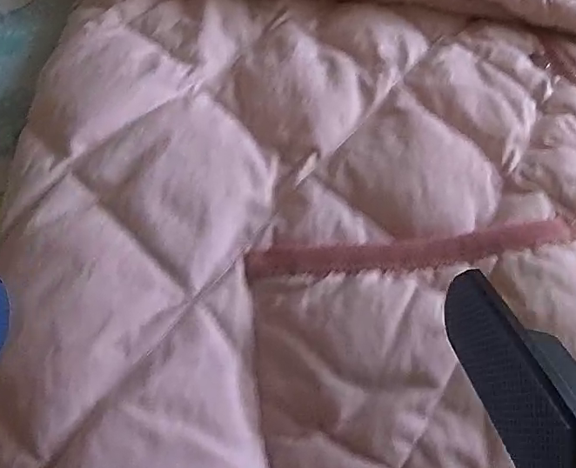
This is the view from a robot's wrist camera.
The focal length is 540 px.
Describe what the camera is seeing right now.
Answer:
A pale pink padded fabric item fills most of the view, with a darker pink strip of trim across it. A dark gripper finger comes in from the lower right, and a bit of blue shows at the left edge. A small patch of a blue-green surface is visible in the top left corner.
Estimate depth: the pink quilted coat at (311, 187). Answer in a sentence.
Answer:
In camera coordinates, the pink quilted coat at (311, 187) has a depth of 20.8 cm.
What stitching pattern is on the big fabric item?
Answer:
It has crossing diagonal seams that form a diamond quilted pattern.
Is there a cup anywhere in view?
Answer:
No, no cup in view.
